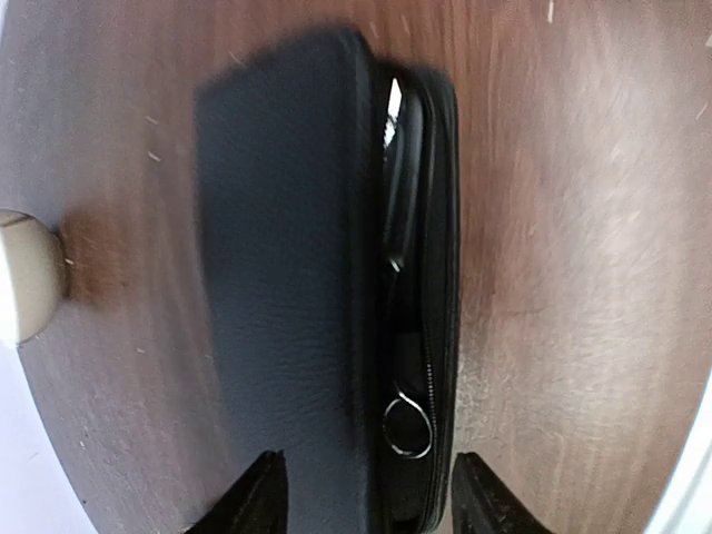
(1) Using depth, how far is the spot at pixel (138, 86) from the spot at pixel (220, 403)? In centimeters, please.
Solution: 20
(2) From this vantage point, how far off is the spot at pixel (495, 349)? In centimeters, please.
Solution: 14
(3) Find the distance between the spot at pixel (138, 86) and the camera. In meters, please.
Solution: 0.18
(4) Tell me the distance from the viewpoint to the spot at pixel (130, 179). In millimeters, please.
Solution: 192
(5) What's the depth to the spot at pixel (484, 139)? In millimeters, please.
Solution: 121
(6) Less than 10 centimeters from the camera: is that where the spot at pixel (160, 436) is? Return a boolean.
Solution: False
